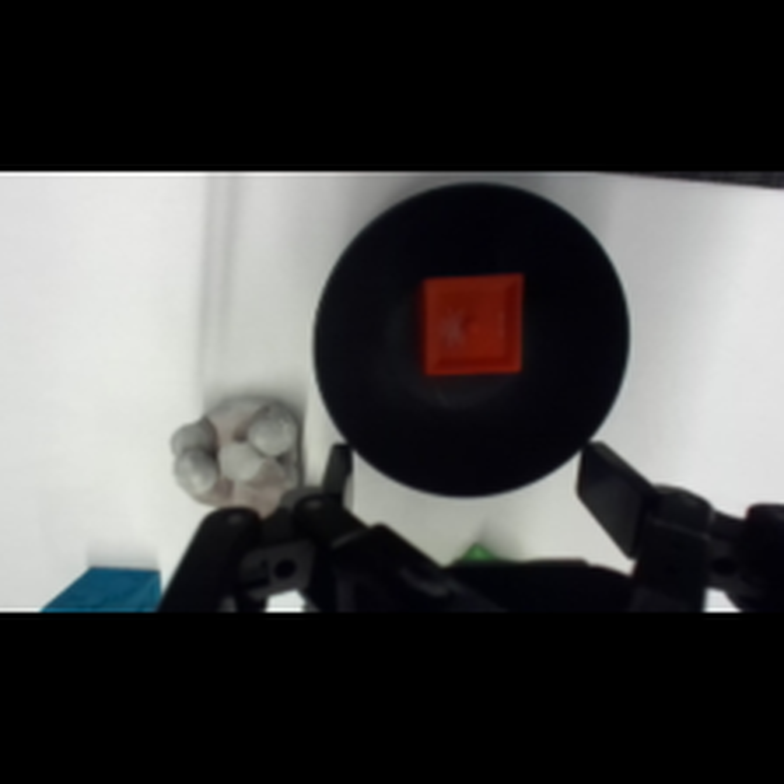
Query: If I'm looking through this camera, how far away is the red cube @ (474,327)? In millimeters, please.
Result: 260 mm.
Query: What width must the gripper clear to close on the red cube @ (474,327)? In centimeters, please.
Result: Just about 5.9 cm.
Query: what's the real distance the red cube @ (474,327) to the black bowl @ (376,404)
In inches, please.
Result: ~3.1 in
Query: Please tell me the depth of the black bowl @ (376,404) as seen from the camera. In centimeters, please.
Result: 27.9 cm.
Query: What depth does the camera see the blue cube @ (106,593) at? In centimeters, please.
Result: Its depth is about 30.3 cm.
